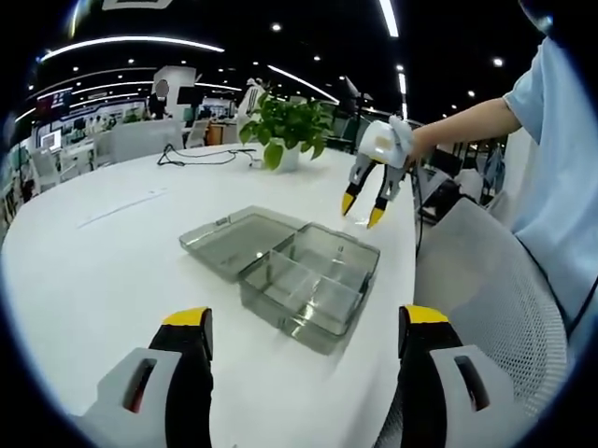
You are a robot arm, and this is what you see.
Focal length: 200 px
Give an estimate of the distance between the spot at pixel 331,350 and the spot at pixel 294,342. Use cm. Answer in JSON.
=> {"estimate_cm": 3.8}
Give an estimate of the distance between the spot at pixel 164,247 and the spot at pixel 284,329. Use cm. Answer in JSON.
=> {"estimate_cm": 21.6}
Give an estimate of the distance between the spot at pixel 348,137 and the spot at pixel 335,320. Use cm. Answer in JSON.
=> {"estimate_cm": 209.7}
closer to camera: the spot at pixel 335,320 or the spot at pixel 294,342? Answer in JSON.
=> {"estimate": "spot at pixel 294,342"}
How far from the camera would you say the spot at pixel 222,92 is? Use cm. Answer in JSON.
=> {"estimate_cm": 396.9}
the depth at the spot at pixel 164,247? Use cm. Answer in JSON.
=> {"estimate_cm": 24.6}
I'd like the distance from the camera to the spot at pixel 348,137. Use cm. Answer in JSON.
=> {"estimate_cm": 196.7}
